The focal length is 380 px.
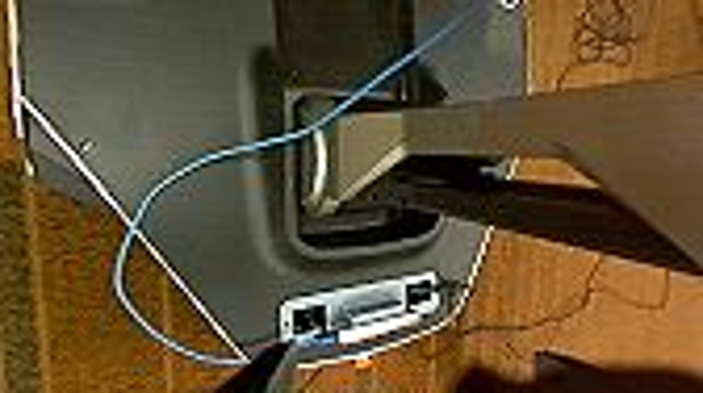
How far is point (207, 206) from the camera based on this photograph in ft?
1.232

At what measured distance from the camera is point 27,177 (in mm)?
564

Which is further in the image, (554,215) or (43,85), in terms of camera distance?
(43,85)

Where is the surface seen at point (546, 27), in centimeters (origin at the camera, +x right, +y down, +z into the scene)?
(51.5, -45.0, 100.2)

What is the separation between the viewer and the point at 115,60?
34.3 cm

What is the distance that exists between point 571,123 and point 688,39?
1650mm

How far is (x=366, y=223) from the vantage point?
50.2 cm

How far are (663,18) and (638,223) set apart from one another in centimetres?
150.0

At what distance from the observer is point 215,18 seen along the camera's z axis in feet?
1.242

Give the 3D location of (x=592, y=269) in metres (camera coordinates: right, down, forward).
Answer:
(0.810, 0.246, 1.275)

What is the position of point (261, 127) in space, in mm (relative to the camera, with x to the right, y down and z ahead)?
(-92, -71, 390)

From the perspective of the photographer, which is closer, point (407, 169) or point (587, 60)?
point (407, 169)

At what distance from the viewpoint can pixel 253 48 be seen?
0.393 metres

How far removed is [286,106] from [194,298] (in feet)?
0.697

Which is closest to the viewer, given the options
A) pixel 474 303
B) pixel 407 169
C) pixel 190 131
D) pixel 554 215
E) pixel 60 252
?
pixel 554 215

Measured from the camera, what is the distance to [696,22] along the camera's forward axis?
4.331 feet

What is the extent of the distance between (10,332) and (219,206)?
481 millimetres

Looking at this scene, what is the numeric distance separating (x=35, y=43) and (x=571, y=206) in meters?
0.418

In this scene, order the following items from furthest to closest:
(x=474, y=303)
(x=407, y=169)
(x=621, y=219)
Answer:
(x=474, y=303), (x=407, y=169), (x=621, y=219)

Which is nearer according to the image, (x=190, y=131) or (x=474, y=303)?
(x=190, y=131)

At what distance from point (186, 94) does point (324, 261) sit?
0.742 feet

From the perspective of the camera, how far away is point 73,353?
24.50 inches

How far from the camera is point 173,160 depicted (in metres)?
0.364
